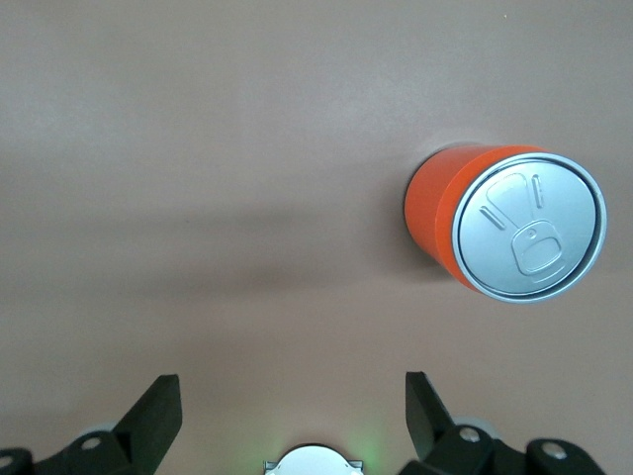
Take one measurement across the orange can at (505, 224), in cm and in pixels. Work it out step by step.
Physical span ≈ 17.3 cm
Edge pixels: (505, 145), (505, 300)
Apparent span = 300 - 145 = 155 px
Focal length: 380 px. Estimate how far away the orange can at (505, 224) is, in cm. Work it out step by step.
Depth = focal length · physical span / apparent span = 380 · 17.3 / 155 = 42.4 cm
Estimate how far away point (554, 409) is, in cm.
68.8
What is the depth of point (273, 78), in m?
0.564
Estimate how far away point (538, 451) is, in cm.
9.6
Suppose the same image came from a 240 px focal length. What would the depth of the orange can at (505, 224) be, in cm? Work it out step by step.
Depth = focal length · physical span / apparent span = 240 · 17.3 / 155 = 26.8 cm
